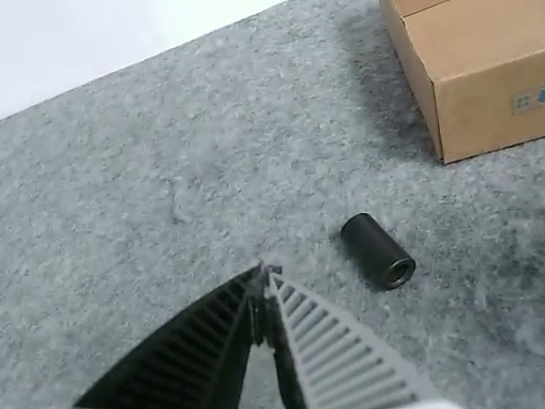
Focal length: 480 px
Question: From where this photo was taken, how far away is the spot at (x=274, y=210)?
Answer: 26.0 centimetres

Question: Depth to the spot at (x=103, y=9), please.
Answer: 40.7 centimetres

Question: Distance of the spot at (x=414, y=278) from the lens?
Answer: 20.5 centimetres

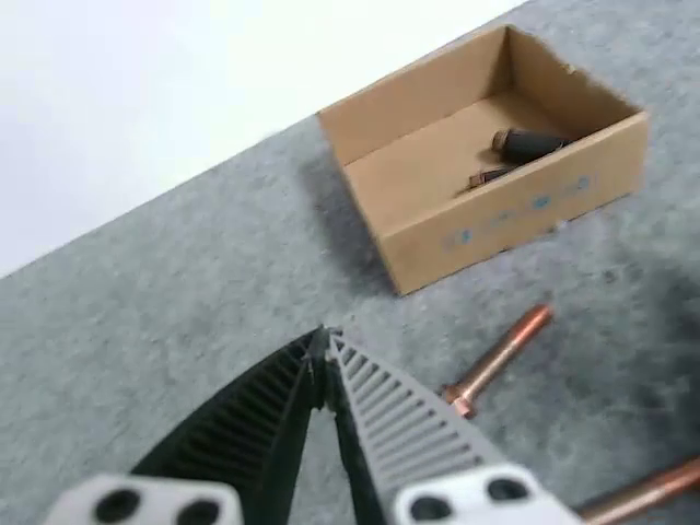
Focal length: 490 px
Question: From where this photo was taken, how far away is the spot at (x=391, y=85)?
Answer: 35.3 centimetres

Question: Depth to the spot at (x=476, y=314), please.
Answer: 26.5 centimetres

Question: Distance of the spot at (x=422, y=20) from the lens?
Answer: 44.1 centimetres

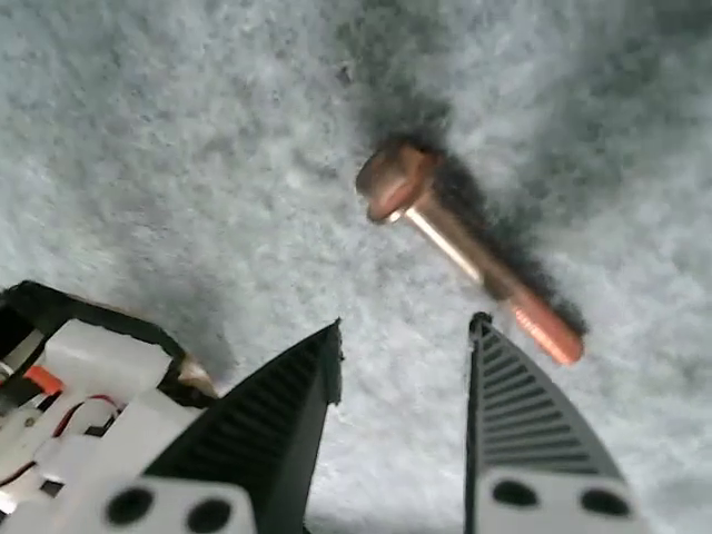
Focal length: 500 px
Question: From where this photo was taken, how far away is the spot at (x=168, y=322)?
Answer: 20.8 centimetres

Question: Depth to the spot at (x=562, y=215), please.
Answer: 11.5 centimetres

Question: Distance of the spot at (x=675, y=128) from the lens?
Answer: 9.6 centimetres

